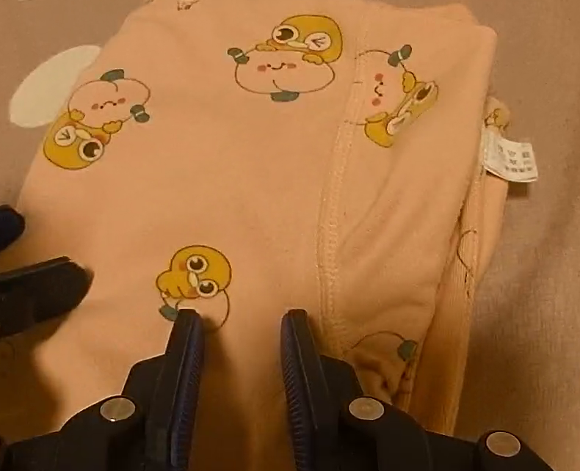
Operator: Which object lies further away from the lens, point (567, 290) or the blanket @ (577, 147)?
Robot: The blanket @ (577, 147)
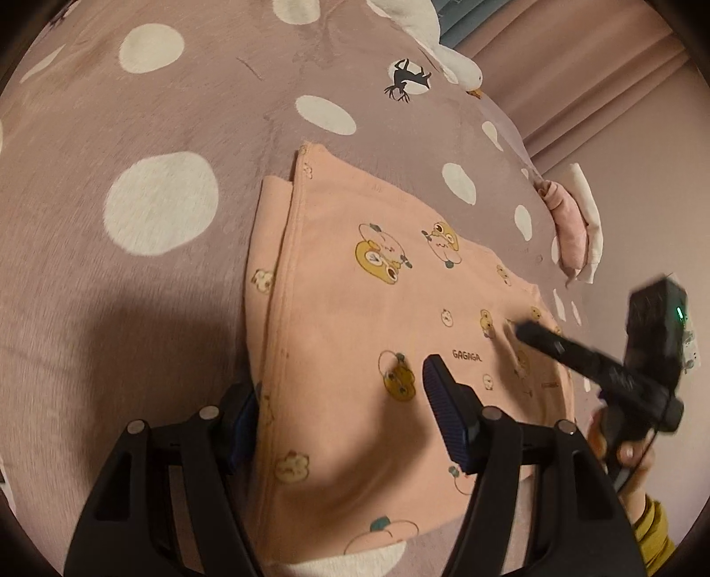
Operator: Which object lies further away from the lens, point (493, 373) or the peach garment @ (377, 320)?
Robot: Point (493, 373)
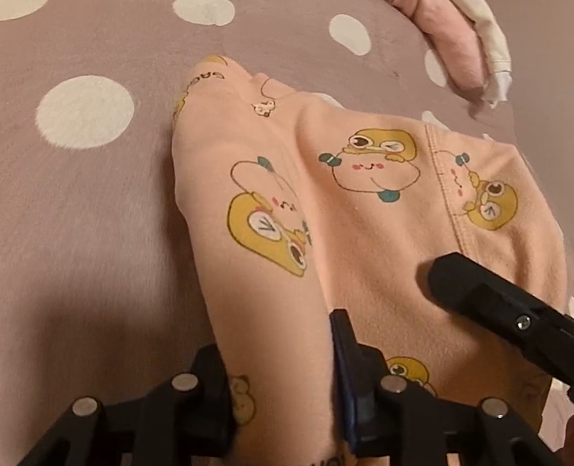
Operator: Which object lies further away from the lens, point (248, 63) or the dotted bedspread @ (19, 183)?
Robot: Point (248, 63)
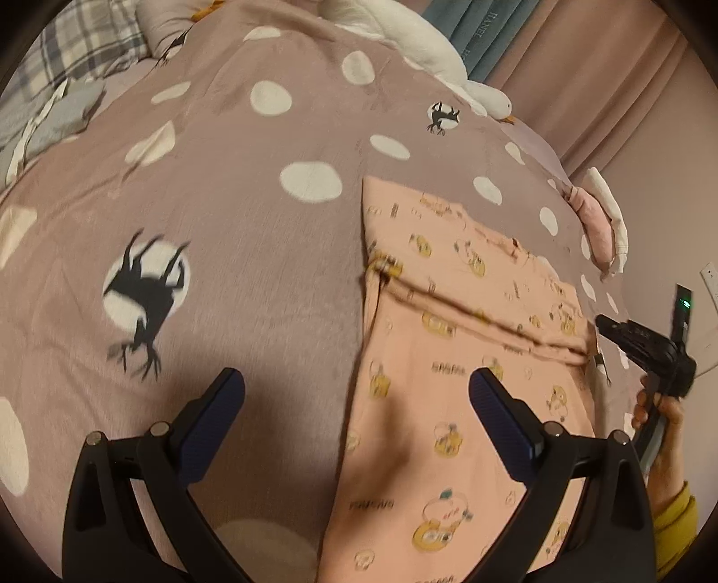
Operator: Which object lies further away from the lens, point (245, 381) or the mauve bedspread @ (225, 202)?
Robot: The mauve bedspread @ (225, 202)
